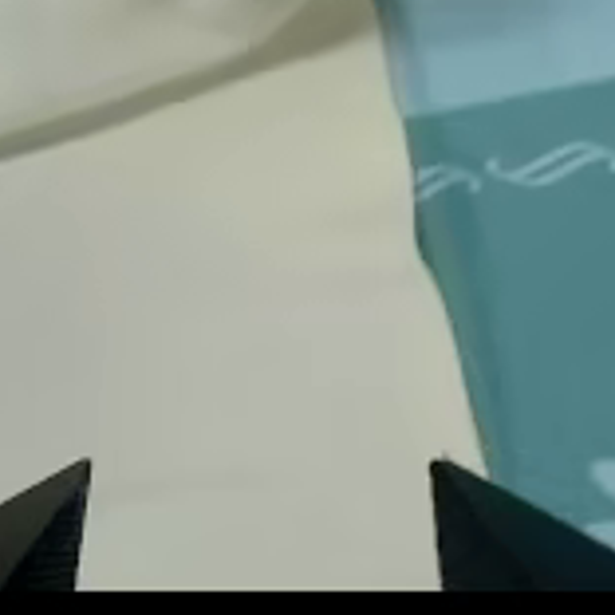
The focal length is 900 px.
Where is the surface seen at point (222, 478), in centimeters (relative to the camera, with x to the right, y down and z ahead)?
(-3.1, 6.3, 33.2)

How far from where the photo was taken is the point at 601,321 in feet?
0.838

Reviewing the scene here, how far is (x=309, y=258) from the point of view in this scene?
11.32 inches

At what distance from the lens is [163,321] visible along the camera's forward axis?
0.319 metres

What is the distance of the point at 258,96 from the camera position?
0.903 feet

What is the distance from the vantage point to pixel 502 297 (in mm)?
265

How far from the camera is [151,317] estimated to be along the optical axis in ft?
1.053

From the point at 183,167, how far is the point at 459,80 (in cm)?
9.5

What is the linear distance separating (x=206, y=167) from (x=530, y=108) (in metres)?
0.103

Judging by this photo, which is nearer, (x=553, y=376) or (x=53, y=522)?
(x=53, y=522)

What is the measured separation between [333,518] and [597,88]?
0.545 feet

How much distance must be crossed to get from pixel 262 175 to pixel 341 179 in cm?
2.7

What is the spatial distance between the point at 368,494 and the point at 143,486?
95 millimetres

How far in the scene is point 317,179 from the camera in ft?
0.908

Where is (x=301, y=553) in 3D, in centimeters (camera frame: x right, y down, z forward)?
(-0.2, 8.9, 32.7)

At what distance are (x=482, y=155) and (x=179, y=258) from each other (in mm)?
109

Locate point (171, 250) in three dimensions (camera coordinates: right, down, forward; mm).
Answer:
(-47, -20, 308)

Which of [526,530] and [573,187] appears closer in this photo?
[526,530]

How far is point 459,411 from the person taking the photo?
28.4 cm

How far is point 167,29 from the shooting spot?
0.279m
